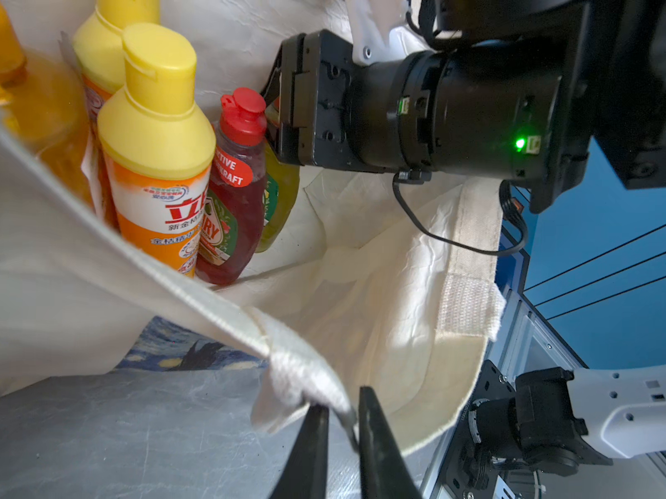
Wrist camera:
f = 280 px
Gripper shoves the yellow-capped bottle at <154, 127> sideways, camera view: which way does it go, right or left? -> left
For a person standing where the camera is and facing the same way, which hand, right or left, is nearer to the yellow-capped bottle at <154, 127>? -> left
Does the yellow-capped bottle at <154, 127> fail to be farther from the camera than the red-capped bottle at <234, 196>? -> yes
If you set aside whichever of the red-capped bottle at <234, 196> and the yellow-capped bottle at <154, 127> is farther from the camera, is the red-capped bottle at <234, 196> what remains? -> no
